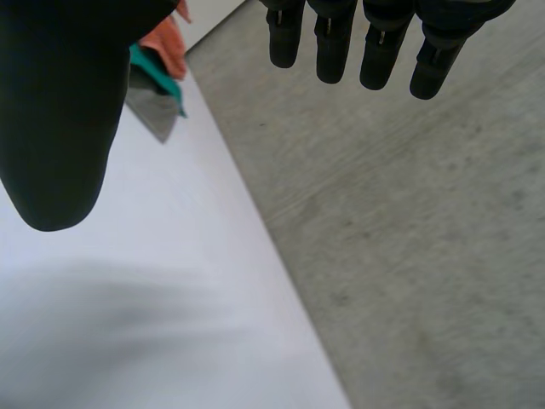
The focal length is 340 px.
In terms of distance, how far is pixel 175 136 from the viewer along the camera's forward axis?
552 mm

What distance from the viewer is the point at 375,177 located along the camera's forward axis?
0.629 metres

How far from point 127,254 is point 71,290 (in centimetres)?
6.8

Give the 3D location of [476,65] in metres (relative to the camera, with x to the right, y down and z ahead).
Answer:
(0.373, -0.246, 0.599)

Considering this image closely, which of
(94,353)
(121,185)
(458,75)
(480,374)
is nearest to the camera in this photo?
(94,353)

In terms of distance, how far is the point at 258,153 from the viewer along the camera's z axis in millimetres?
763

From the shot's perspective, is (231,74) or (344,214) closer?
(344,214)

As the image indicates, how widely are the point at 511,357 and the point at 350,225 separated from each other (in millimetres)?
305

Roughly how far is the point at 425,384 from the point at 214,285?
0.375 meters

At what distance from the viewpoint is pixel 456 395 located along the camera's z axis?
493mm

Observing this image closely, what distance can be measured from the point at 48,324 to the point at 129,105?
335 mm

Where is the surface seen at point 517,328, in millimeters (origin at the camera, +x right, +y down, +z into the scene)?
(359, 183, 481)

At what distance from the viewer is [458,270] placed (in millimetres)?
532

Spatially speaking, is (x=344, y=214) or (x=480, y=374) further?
(x=344, y=214)

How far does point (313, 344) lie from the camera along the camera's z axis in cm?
56.1

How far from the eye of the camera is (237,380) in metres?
0.330

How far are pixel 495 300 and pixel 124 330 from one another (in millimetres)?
516

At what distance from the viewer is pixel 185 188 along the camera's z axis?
1.555ft

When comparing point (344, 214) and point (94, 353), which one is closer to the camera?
point (94, 353)

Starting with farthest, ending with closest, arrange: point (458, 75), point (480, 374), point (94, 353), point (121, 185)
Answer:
point (458, 75) → point (480, 374) → point (121, 185) → point (94, 353)

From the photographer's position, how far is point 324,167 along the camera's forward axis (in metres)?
0.681

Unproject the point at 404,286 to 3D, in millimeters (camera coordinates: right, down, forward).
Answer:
(227, 142, 561)

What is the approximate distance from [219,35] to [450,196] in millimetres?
725
